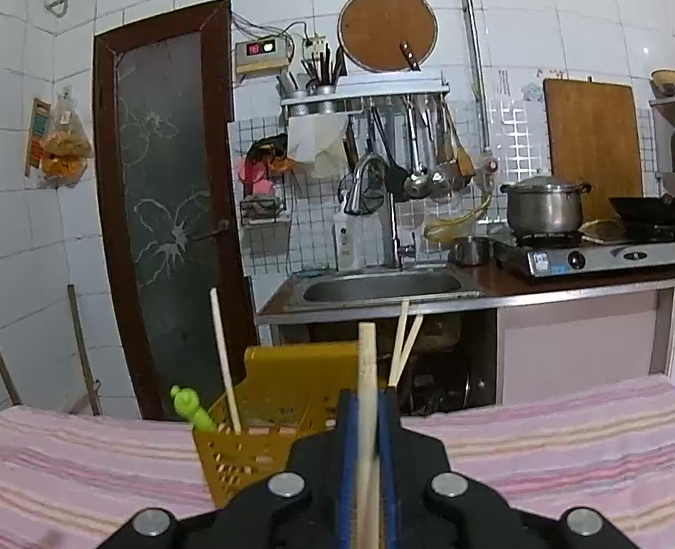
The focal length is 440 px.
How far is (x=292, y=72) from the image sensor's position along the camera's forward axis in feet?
4.926

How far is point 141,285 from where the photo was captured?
5.759 ft

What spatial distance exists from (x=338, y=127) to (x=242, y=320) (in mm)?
831

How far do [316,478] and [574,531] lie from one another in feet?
0.160

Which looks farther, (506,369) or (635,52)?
(635,52)

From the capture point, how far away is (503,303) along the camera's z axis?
103.6 centimetres

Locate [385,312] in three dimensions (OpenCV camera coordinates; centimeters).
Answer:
(11.7, 9.2, 106.1)

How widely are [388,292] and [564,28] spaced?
1.323m

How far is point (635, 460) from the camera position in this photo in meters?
0.340

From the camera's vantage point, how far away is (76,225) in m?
1.708

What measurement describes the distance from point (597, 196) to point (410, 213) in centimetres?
77.4

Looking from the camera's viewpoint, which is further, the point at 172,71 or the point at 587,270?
the point at 172,71

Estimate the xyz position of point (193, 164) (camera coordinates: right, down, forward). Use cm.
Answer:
(-57.6, -43.4, 164.0)

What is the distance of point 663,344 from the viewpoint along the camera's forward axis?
1067 mm

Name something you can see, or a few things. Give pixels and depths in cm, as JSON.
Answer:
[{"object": "holder", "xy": [250, 452], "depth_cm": 29.8}]

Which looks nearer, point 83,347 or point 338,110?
point 338,110

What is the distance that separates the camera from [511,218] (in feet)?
4.172

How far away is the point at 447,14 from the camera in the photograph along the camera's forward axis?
144.8 centimetres
